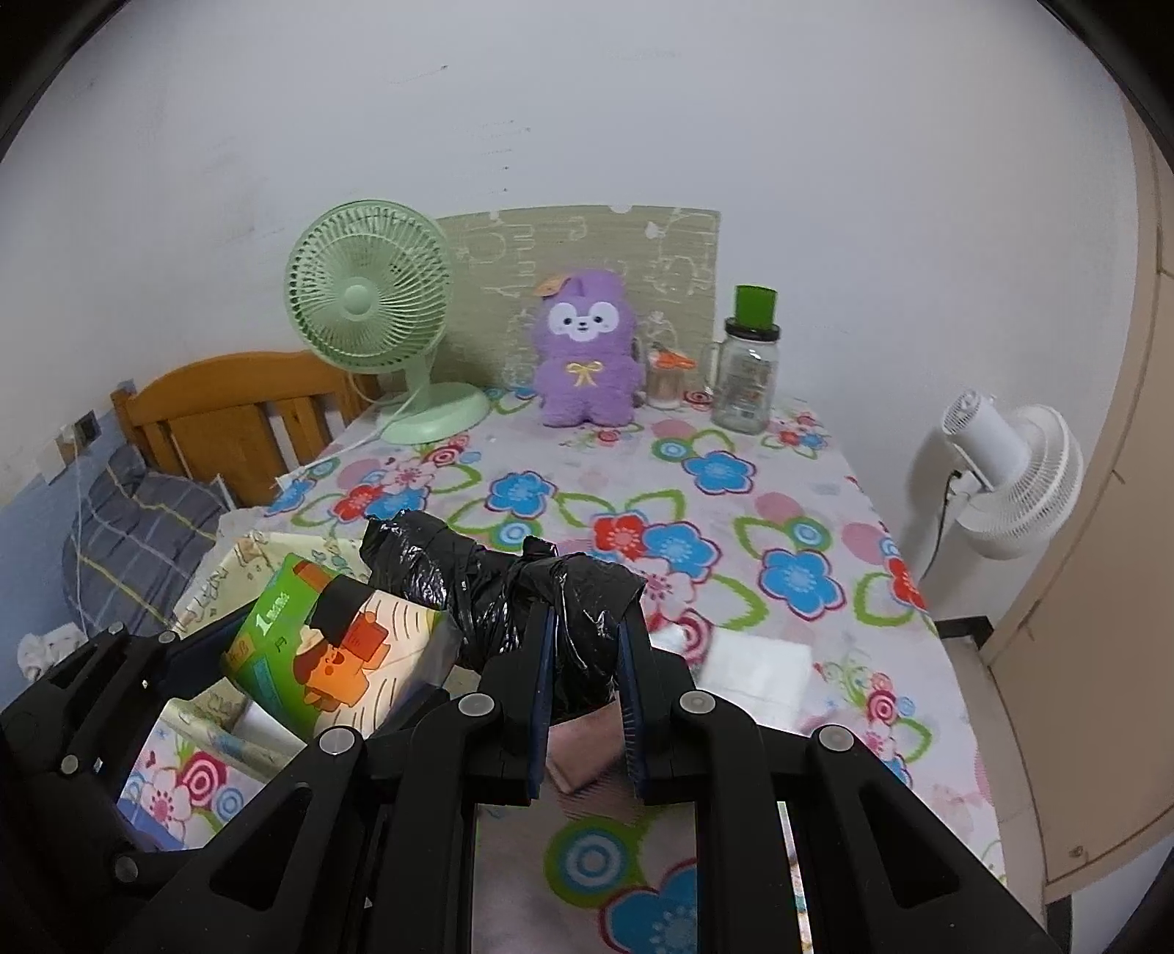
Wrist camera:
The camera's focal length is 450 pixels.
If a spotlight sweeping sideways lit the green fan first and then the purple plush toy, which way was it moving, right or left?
Right
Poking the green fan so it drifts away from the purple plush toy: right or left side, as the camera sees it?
Right
